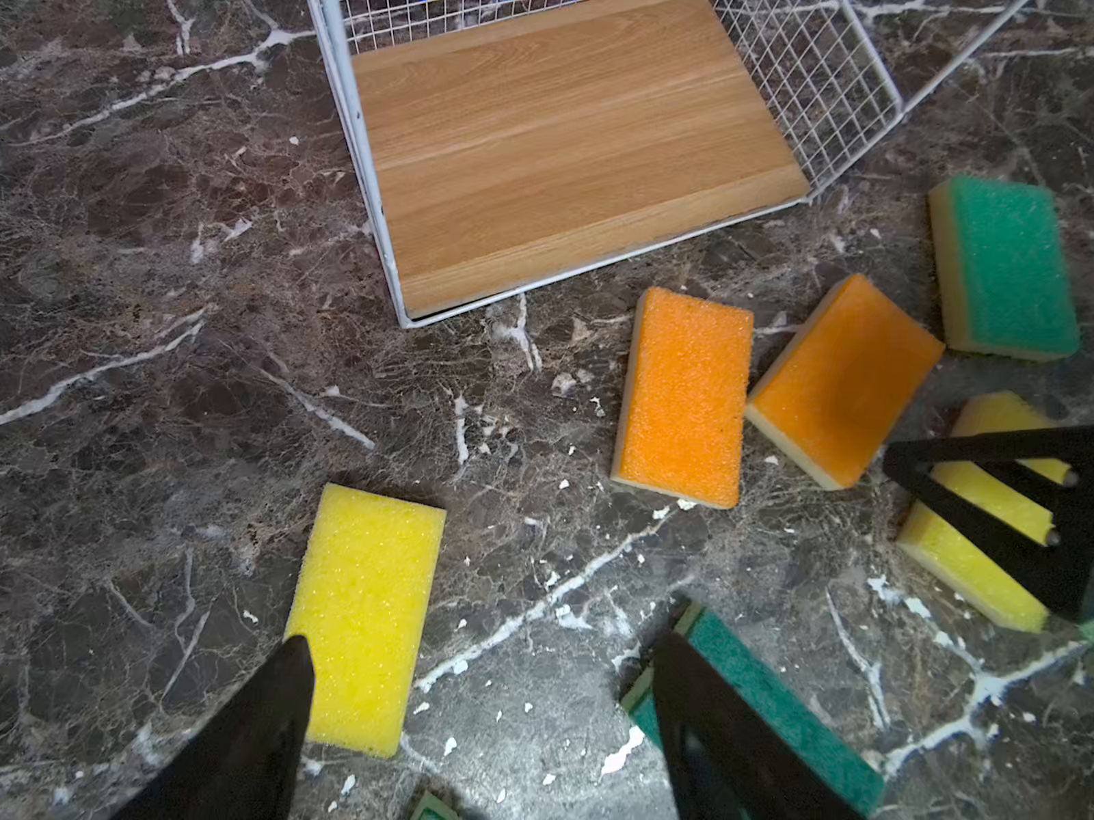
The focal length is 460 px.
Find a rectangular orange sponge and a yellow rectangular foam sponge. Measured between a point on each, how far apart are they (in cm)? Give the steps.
Rectangular orange sponge: pixel (690, 348), depth ~ 28.5 cm
Yellow rectangular foam sponge: pixel (371, 553), depth ~ 24.7 cm
Offset across the image ~ 21.7 cm
Depth offset = 28.5 - 24.7 = 3.8 cm
Total distance = sqrt(offset across the image**2 + depth offset**2) = sqrt(21.7**2 + 3.8**2) = 22.0 cm
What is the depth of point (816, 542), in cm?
28.2
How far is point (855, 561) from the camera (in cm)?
28.0
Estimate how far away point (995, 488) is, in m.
0.27
